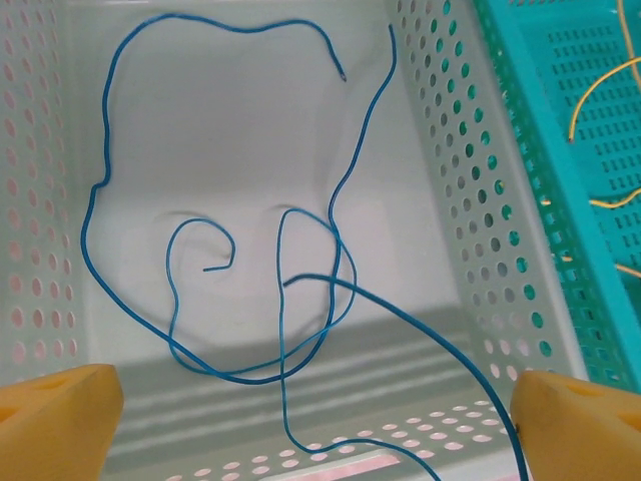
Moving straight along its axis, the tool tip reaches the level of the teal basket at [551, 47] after 0.299 m.
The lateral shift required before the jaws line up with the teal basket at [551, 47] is 0.196 m right.
